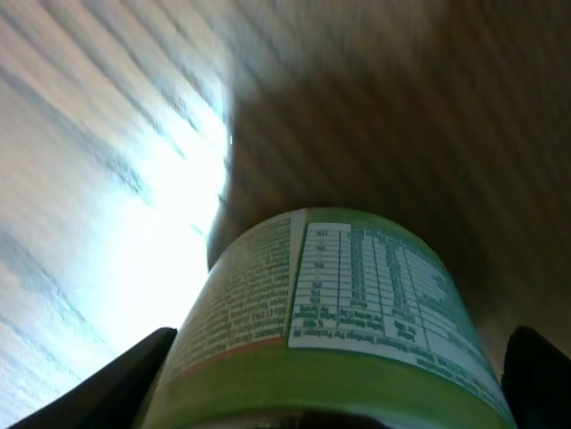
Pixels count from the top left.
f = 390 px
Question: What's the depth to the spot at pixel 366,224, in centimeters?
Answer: 8.8 centimeters

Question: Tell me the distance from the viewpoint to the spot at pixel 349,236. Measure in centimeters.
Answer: 8.2 centimeters

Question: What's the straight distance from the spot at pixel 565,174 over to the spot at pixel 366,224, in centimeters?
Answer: 5.1 centimeters

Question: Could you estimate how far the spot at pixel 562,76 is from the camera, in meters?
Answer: 0.081 meters

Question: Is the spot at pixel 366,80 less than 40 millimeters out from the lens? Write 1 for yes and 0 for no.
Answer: 0

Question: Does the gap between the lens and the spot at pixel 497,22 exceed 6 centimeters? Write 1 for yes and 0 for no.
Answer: 1

